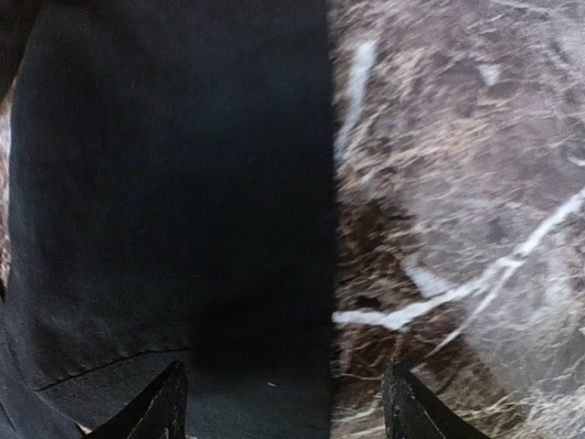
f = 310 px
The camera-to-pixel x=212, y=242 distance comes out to 103 mm.
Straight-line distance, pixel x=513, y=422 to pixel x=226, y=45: 198 mm.
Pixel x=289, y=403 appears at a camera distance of 107 mm.
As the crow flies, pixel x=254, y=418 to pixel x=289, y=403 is 17 mm.
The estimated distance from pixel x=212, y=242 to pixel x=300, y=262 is 30 mm.
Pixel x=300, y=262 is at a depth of 101 mm.
